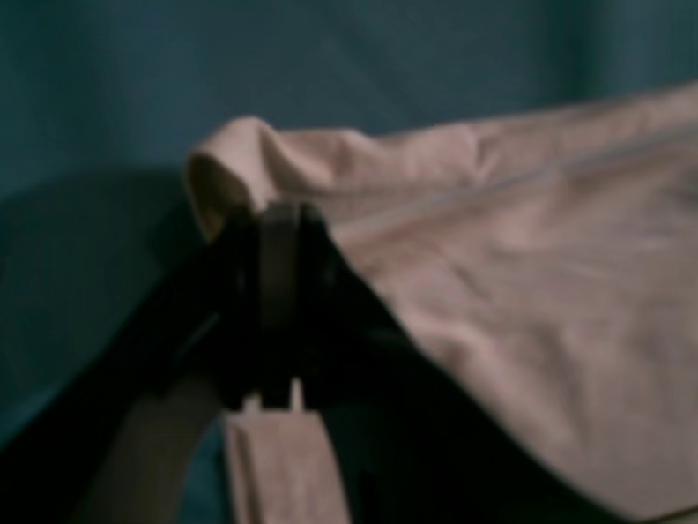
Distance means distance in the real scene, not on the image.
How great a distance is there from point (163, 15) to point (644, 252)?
168 mm

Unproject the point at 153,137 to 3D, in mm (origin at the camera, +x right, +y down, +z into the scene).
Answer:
(-56, -36, 132)

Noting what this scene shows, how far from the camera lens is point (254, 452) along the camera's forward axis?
0.17 metres

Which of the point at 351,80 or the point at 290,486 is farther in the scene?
the point at 290,486

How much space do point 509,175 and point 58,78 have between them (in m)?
0.14

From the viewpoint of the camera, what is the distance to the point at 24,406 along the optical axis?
0.14 meters

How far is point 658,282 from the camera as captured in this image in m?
0.18

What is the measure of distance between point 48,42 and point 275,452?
0.15m

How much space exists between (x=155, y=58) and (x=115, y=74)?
12 millimetres

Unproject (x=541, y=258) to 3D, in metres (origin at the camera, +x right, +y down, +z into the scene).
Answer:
(0.062, -0.001, 0.169)

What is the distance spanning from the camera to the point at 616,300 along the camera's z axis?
179 millimetres

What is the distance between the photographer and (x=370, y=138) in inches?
5.72

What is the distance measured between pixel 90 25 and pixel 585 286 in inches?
6.79

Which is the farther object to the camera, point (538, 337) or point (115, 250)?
point (538, 337)

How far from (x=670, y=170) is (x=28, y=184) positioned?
19.7cm

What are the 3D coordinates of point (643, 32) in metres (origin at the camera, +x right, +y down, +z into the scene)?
(0.083, -0.066, 0.154)

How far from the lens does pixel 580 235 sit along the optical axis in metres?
0.17

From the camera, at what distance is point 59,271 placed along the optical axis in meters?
0.14

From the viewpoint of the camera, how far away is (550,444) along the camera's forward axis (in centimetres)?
19.2

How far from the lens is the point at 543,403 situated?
186mm
